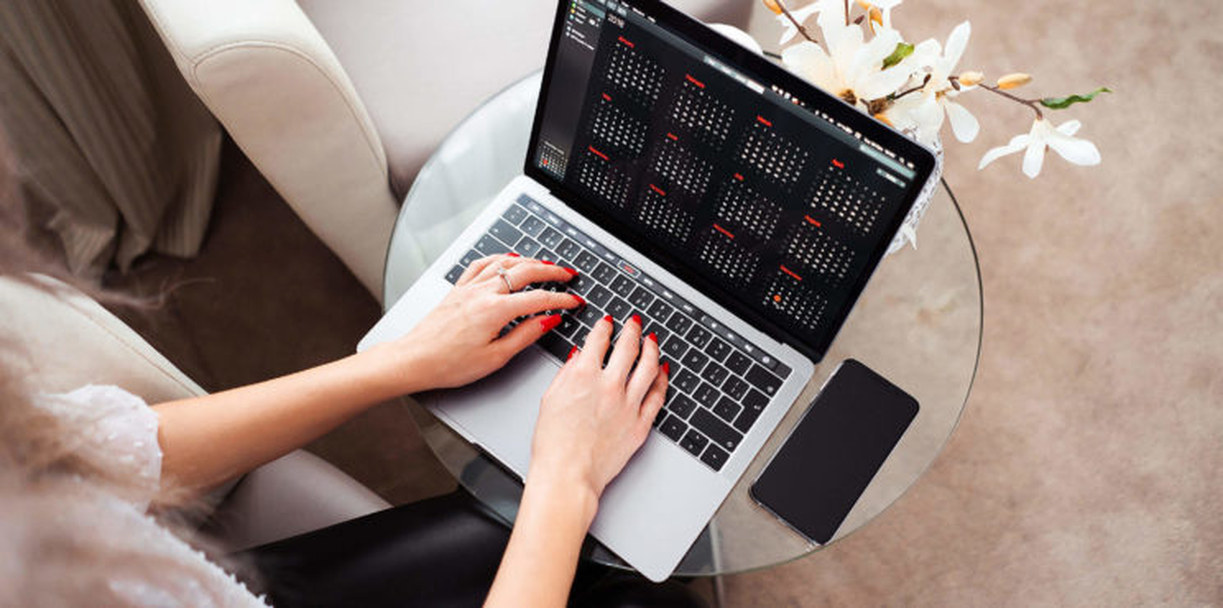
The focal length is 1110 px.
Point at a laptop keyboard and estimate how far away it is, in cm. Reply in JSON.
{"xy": [679, 329], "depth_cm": 90.4}
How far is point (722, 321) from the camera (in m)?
0.906
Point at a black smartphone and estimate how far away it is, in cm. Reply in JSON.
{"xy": [834, 451], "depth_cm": 89.8}
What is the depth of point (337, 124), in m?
1.035
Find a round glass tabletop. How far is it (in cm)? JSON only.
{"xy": [876, 334], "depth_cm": 98.6}
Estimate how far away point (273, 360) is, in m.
1.357
